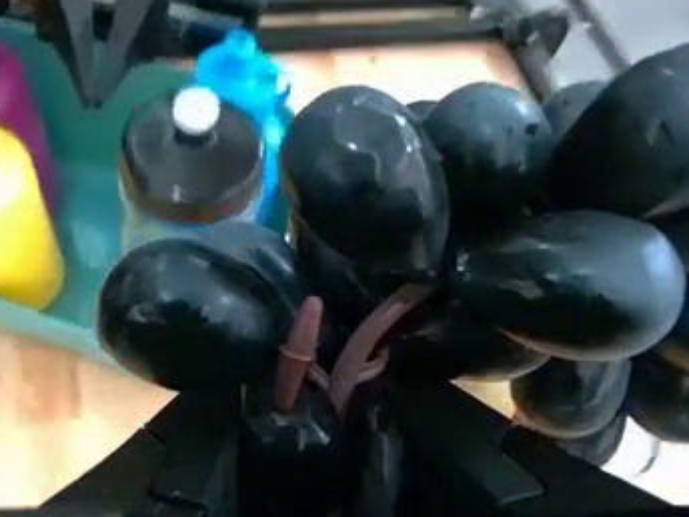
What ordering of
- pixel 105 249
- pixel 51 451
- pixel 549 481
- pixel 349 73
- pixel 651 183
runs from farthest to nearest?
pixel 349 73
pixel 105 249
pixel 51 451
pixel 651 183
pixel 549 481

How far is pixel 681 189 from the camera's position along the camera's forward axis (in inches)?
3.37

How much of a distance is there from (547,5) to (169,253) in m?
0.75

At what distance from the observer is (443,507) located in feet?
0.24

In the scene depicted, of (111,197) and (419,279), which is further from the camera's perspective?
(111,197)

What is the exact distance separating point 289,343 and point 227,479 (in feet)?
0.07

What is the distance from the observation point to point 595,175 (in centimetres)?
8.8

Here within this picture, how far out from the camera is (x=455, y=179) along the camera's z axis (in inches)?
3.58

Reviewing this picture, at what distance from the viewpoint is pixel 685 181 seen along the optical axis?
0.279 feet

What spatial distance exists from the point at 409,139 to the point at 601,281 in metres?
0.03

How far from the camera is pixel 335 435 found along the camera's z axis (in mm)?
83

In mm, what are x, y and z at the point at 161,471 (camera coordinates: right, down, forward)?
(-18, 21, 62)

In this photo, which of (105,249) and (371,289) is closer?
(371,289)

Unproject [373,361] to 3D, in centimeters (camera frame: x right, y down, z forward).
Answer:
(0.4, 1.5, 9.6)

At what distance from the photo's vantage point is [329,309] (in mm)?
97

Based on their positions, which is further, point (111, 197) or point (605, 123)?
point (111, 197)

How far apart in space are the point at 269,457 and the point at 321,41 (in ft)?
1.99

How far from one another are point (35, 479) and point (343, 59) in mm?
466

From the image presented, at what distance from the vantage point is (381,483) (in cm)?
8.2

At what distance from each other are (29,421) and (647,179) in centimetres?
41.9

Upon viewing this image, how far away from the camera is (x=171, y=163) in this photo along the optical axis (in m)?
0.28

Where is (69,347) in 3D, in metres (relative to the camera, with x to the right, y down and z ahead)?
(-0.185, 0.060, 0.419)

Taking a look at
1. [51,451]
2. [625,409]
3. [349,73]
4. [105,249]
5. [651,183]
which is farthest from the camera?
[349,73]
